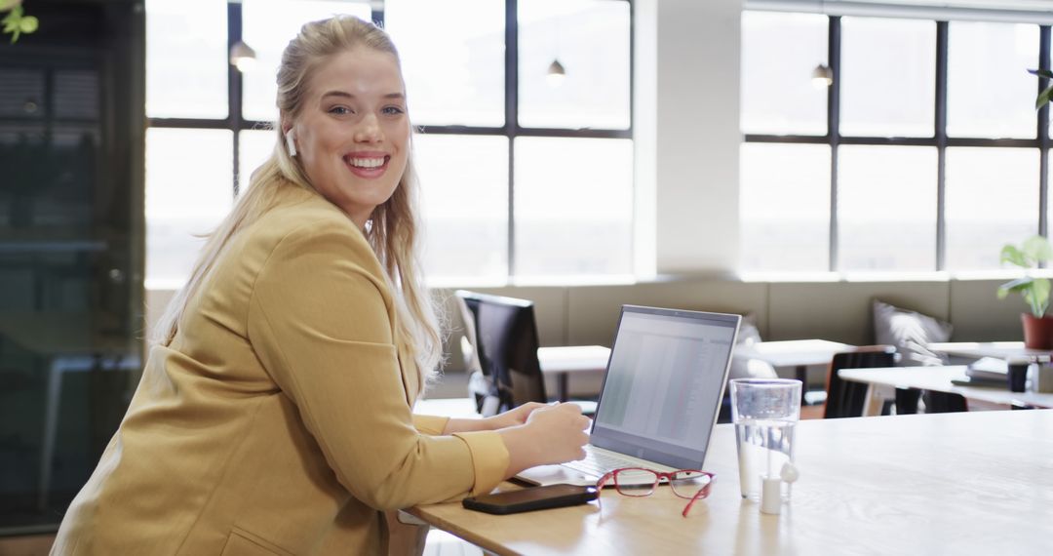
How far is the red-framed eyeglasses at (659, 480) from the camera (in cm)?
156.2
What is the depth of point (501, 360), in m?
2.79
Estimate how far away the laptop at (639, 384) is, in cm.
168.5
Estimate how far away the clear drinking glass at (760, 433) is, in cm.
150.5
